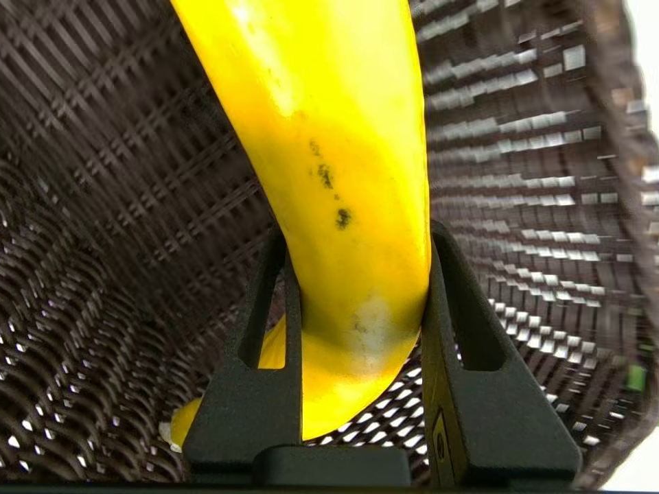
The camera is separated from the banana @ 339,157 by 8.5 cm.
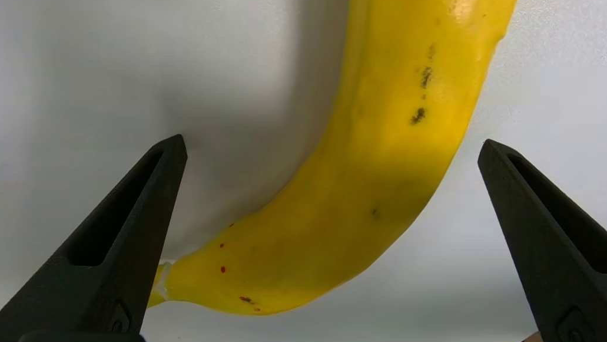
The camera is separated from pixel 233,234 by 13.2 cm.
